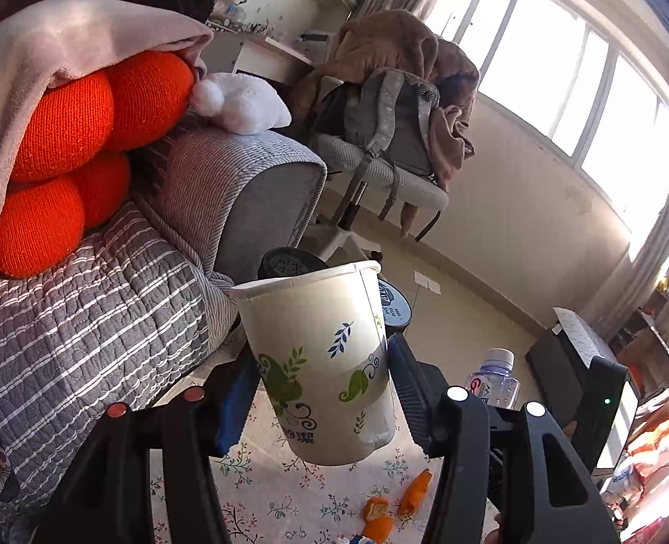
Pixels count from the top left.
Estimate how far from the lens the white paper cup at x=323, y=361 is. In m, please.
0.090 metres
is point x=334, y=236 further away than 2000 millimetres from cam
no
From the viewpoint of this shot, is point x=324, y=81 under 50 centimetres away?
no
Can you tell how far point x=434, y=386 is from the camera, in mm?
81 millimetres
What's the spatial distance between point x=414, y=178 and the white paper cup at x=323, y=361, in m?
0.825 metres
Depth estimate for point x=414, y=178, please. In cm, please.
80.8 centimetres
